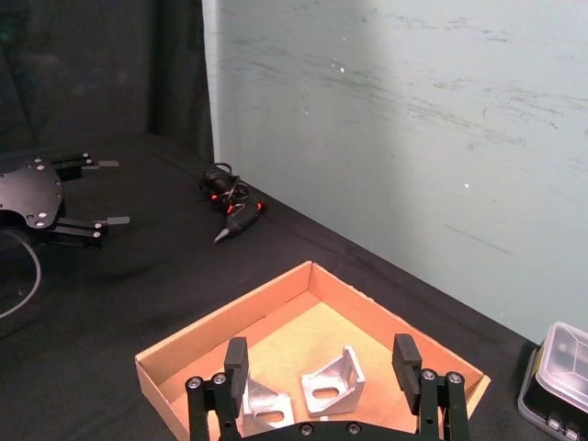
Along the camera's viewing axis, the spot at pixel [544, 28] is 51 centimeters out.
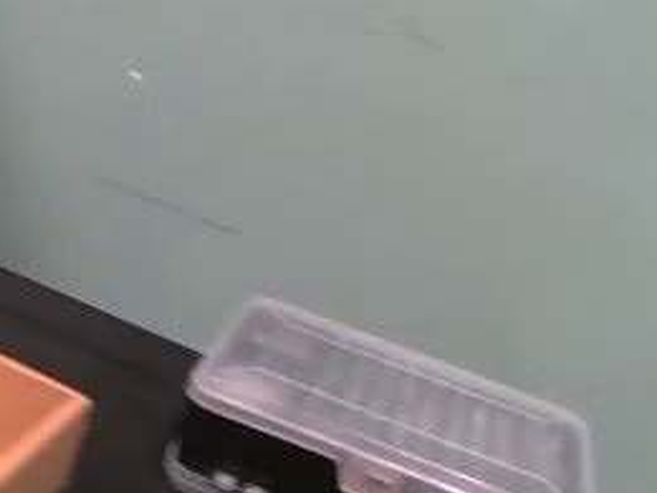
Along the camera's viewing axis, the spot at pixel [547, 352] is 72 centimeters out.
